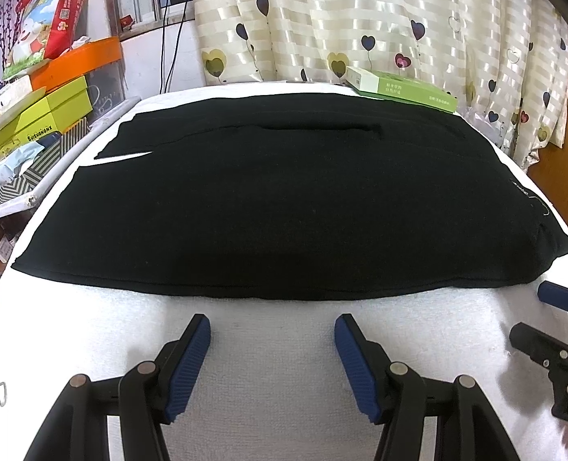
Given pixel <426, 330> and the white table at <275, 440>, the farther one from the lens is pixel <426, 330>.
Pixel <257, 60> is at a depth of 0.513 m.
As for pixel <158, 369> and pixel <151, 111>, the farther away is pixel <151, 111>.
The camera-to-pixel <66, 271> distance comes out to 0.131 m.
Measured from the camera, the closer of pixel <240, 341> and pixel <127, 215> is pixel <240, 341>.
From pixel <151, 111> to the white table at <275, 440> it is 0.465 m.
